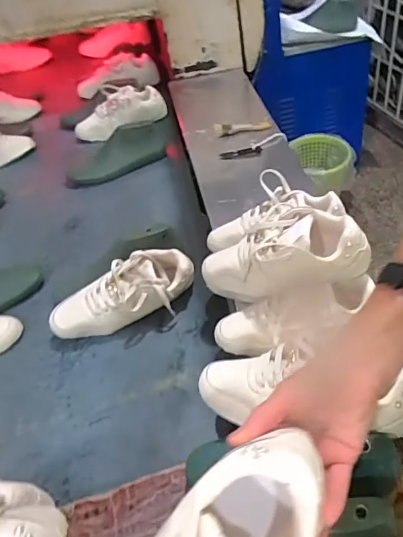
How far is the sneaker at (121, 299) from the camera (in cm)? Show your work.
Edge pixels: (49, 317), (194, 268)
Real size across the line of sight ≈ 26.7 cm
Size in pixels = √((194 - 49)² + (317 - 268)²) = 153 px
Focal length ≈ 440 px
Distance = focal length × real size / size in pixels = 440 × 26.7 / 153 = 76.8 cm
